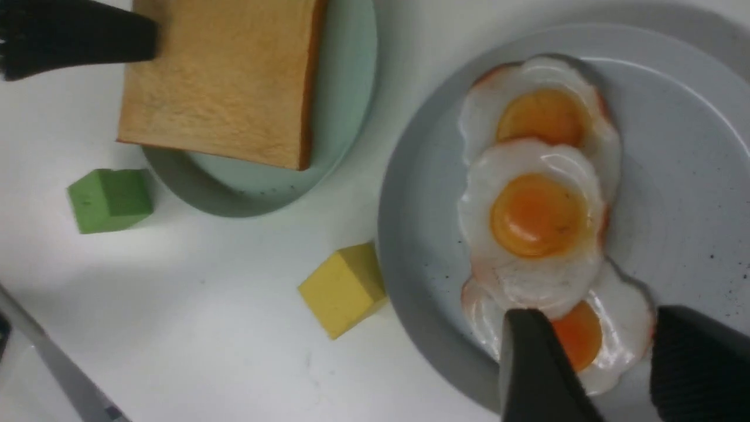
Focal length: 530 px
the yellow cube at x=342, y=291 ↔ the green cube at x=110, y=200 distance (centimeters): 18
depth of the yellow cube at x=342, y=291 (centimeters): 28
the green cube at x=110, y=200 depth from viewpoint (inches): 14
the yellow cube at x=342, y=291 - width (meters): 0.04
